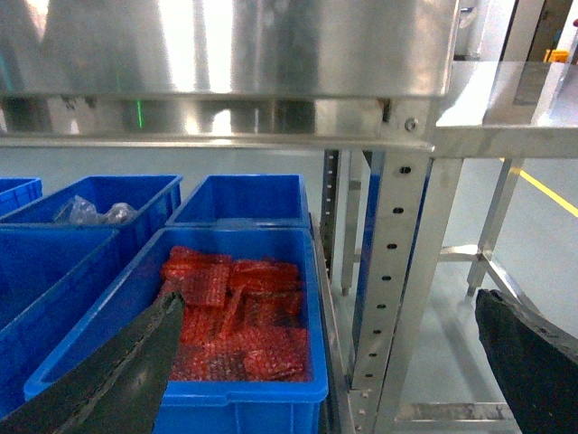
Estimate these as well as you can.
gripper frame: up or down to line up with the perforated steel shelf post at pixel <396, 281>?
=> down
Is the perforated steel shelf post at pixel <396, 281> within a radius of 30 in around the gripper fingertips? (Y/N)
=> Y
